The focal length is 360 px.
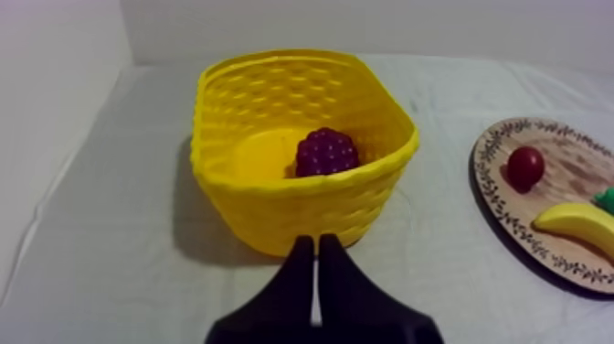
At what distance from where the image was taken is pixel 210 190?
0.834ft

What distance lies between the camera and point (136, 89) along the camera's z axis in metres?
0.595

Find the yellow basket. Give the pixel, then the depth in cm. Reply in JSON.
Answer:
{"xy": [301, 206], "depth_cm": 25.7}

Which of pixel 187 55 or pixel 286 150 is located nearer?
pixel 286 150

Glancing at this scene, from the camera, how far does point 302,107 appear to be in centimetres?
46.3

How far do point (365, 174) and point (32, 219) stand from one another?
42.1 cm

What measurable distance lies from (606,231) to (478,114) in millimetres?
283

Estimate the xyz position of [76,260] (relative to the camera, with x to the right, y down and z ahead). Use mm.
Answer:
(-257, 95, 324)

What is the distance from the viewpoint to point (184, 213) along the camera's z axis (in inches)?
14.76

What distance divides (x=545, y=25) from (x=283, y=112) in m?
0.650

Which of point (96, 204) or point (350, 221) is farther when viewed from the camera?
point (96, 204)

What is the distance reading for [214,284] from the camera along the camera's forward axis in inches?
12.21

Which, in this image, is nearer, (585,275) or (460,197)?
(585,275)

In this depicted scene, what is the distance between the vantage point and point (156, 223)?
365 mm

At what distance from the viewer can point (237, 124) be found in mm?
441

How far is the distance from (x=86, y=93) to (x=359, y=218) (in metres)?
0.492

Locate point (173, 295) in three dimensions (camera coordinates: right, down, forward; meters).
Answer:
(-0.125, 0.113, 0.301)

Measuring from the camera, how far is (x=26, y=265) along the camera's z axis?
0.311 metres
